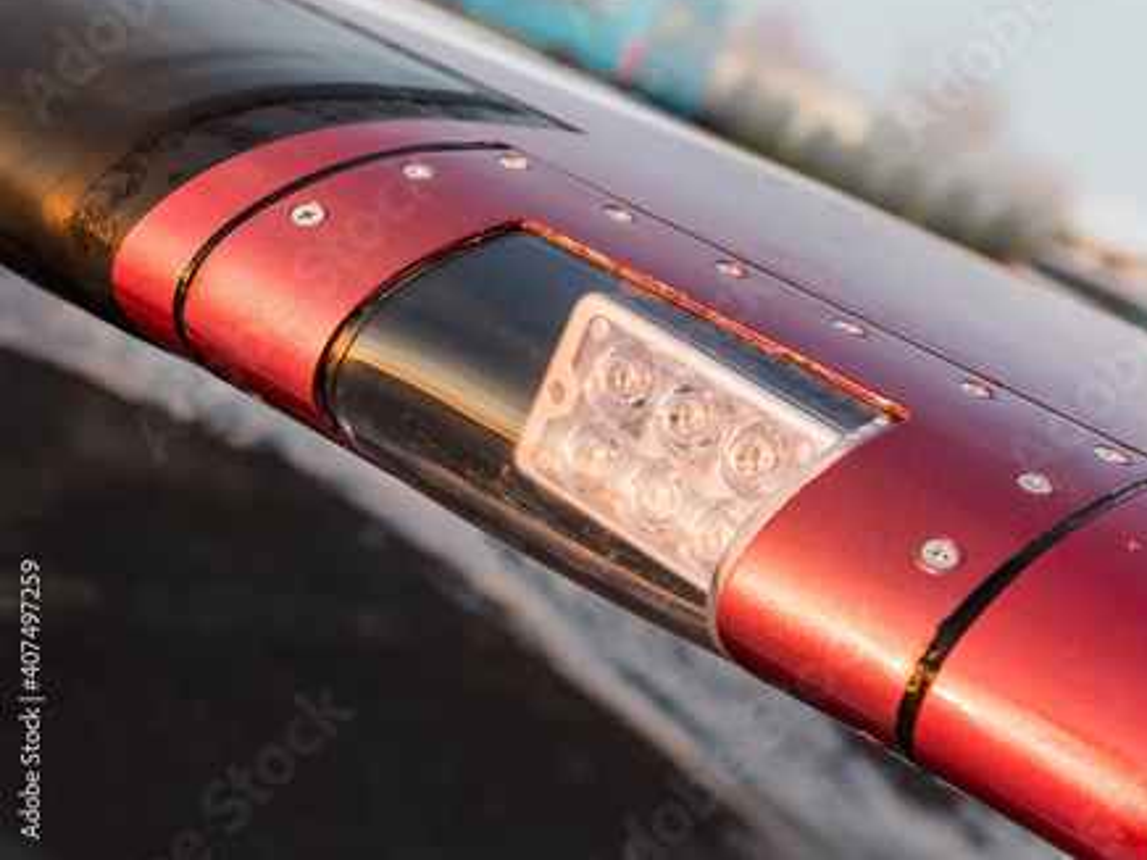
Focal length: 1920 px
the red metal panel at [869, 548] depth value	45.1 cm
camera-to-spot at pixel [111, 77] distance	58.0 cm
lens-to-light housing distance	49.1 cm
